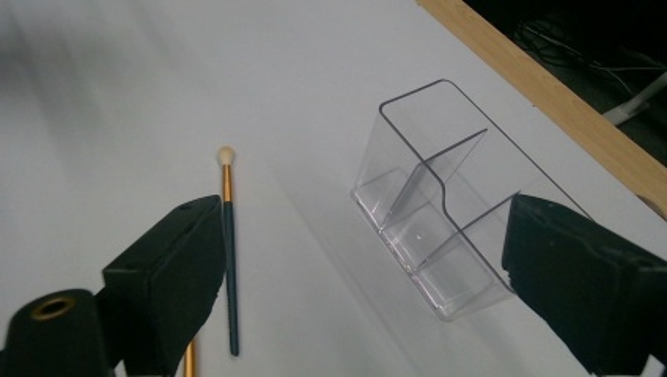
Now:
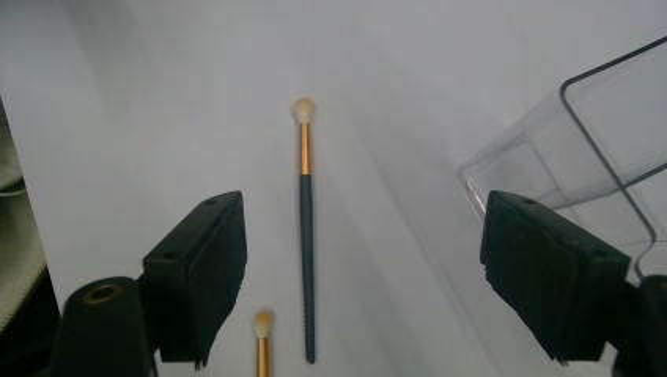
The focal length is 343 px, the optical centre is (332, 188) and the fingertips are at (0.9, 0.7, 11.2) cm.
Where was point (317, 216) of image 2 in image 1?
[239, 234]
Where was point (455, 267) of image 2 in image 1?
[356, 265]
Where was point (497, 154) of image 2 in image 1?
[378, 178]
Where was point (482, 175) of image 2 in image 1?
[369, 194]
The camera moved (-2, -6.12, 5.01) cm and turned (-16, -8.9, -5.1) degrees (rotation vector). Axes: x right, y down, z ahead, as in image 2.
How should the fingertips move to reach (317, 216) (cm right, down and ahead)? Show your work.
Same point in image 1: (239, 234)
Lens distortion: small
Corrected for the turn = (239, 234) rotated by (16, 8.9, 5.1) degrees = (295, 132)
Disparity in y = 132 - 216 = -84 px
Pixels from centre = 132 - 188 = -56 px
Depth = (focal length * move down - pixels from centre * move ahead) / disparity = (343 * (-6.12) - (-56) * 5.01) / (-84) = (-2099.16 - (-280.56)) / (-84) = -1818.6 / (-84) = 21.6 cm
Right of the camera = (x - centre x) * depth / focal length = (317 - 332) * 21.6 / 343 = -0.9 cm
Down from the camera = (y - centre y) * depth / focal length = (216 - 188) * 21.6 / 343 = 1.8 cm
Offset = (right, down, depth) - fingertips = (-0.9, 1.8, 21.6) - (0.9, 0.7, 11.2) = (-1.8, 1.1, 10.4) cm
Would the fingertips close on that exact spot? no
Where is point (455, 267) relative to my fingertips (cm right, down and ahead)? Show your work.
Same point in image 1: (356, 265)
Lens distortion: small
Corrected for the turn = (356, 265) rotated by (16, 8.9, 5.1) degrees = (407, 173)
Disparity in y = 173 - 267 = -94 px
Pixels from centre = 173 - 188 = -15 px
Depth = (focal length * move down - pixels from centre * move ahead) / disparity = (343 * (-6.12) - (-15) * 5.01) / (-94) = (-2099.16 - (-75.15)) / (-94) = -2024.01 / (-94) = 21.5 cm
Right of the camera = (x - centre x) * depth / focal length = (455 - 332) * 21.5 / 343 = 7.7 cm
Down from the camera = (y - centre y) * depth / focal length = (267 - 188) * 21.5 / 343 = 5.0 cm
Offset = (right, down, depth) - fingertips = (7.7, 5.0, 21.5) - (0.9, 0.7, 11.2) = (6.8, 4.3, 10.3) cm
Would the fingertips close on that exact spot? no
